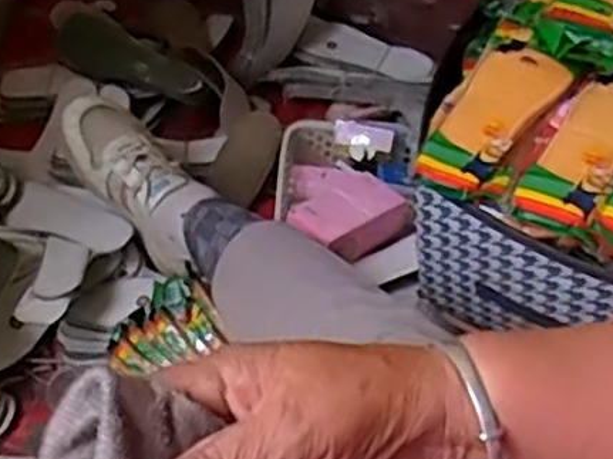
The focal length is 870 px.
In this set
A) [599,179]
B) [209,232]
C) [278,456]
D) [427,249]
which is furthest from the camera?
[209,232]

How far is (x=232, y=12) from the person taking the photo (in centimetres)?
134.1

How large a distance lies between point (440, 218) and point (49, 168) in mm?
567

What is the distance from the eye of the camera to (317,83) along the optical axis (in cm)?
117.5

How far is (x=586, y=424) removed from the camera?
0.314 m

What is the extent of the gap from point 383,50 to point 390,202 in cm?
37.8

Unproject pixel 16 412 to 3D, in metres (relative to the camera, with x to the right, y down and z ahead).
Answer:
(-0.309, 0.195, 0.918)

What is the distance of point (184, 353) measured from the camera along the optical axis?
85.6cm

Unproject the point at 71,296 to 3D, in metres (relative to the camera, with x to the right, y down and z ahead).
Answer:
(-0.250, 0.071, 0.926)

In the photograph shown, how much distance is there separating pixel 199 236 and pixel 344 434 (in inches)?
24.04

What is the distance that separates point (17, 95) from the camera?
1186 millimetres

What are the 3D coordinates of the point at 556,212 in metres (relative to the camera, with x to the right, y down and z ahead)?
(0.183, -0.012, 0.641)

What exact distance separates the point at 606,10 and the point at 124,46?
61.5 centimetres

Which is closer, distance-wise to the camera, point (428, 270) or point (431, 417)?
point (431, 417)

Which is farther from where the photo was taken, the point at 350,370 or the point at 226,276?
the point at 226,276

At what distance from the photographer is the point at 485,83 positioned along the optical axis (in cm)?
75.7

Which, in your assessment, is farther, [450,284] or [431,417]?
[450,284]

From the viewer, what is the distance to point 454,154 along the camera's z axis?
0.700 meters

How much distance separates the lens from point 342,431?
297mm

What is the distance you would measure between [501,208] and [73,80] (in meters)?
0.702

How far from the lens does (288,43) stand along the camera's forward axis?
3.962 feet

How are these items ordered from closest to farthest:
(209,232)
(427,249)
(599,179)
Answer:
(599,179)
(427,249)
(209,232)
